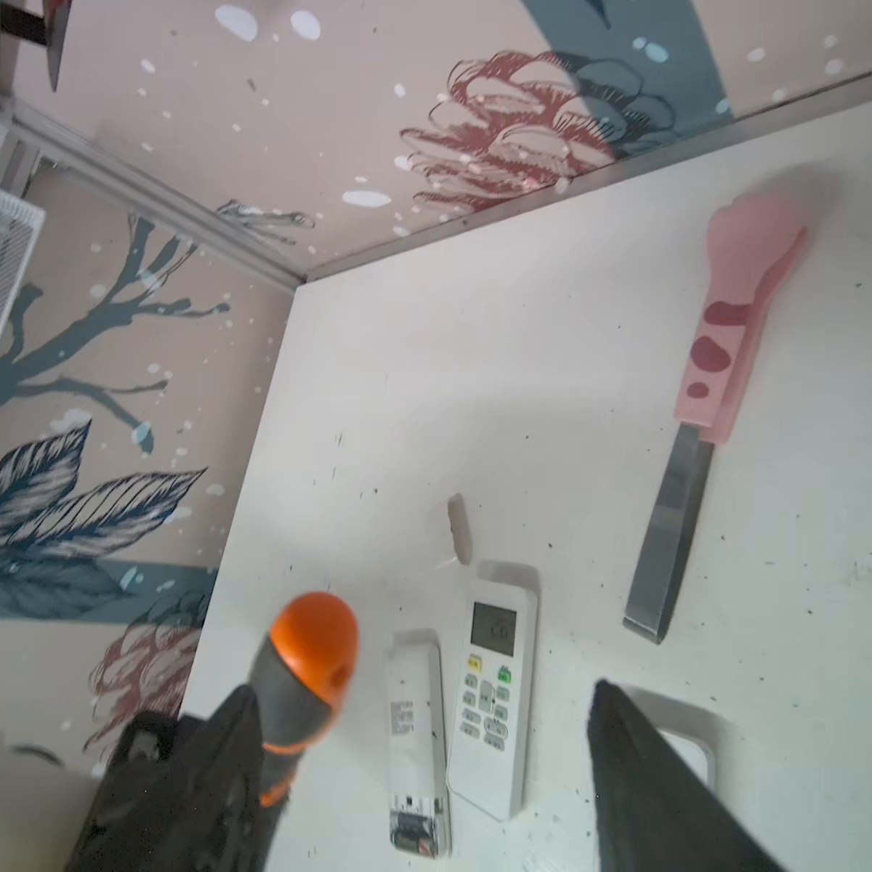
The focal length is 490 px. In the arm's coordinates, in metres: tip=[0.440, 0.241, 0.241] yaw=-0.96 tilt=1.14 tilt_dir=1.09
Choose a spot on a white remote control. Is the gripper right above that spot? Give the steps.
White remote control: at (490, 706)
Where the gripper would land: (750, 699)
Gap right in the image ≈ -0.150 m
Gap up in the image ≈ -0.004 m
Image right, in the arm's axes = (cos(yaw), sin(yaw)) = (cos(-0.96), sin(-0.96)) = (0.574, -0.819)
Image up, in the arm's axes = (-sin(yaw), cos(yaw)) = (0.819, 0.574)
Move = gap right × image right + gap up × image up = -0.150 × (0.574, -0.819) + (-0.004) × (0.819, 0.574) = (-0.089, 0.121) m
New position = tip + move = (0.440, 0.241) + (-0.089, 0.121) = (0.351, 0.362) m
Length of the move = √((-0.089)² + 0.121²) = 0.150 m
Lined up (within 0.02 m)? 0.150 ≥ 0.02, so no
